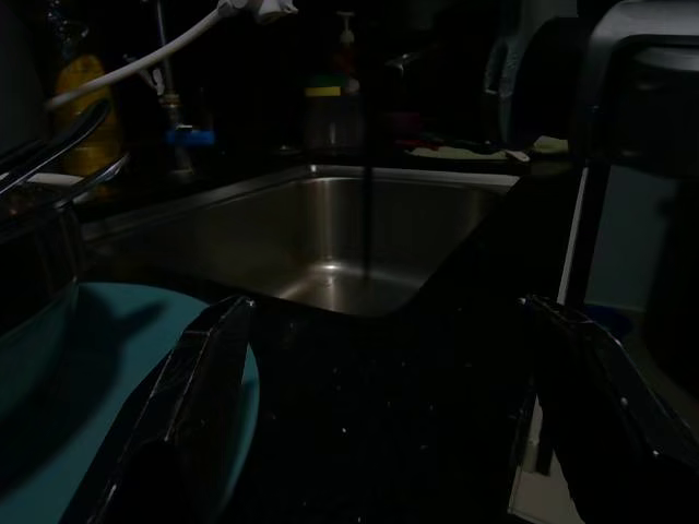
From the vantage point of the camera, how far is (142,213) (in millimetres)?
547

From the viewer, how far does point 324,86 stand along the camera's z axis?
0.909 meters

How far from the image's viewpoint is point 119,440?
0.065 meters

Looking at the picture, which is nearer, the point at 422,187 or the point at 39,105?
the point at 39,105

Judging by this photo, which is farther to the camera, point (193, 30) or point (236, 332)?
point (193, 30)

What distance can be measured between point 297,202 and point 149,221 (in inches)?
10.85

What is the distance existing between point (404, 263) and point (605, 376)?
2.331ft

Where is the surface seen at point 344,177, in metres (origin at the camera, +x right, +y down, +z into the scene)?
(-0.019, -0.139, 0.809)

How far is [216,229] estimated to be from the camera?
628 mm

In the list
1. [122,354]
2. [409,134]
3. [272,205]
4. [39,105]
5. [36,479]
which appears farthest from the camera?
[409,134]

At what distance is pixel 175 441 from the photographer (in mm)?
66

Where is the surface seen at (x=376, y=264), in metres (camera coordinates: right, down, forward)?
(0.038, 0.018, 0.803)

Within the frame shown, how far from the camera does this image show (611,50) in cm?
16.7

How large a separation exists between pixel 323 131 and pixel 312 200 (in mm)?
230

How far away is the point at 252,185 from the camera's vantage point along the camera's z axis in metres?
0.699

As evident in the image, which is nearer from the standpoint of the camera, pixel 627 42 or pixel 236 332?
pixel 236 332

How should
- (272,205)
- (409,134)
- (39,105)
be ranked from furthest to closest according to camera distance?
(409,134), (272,205), (39,105)

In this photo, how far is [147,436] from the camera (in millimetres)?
65

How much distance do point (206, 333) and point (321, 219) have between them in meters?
0.710

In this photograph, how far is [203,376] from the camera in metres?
0.077

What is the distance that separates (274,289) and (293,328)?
0.541 metres

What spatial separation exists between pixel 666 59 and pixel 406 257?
625 mm

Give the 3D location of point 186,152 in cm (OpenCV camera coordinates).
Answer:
(-23.5, -14.2, 62.3)
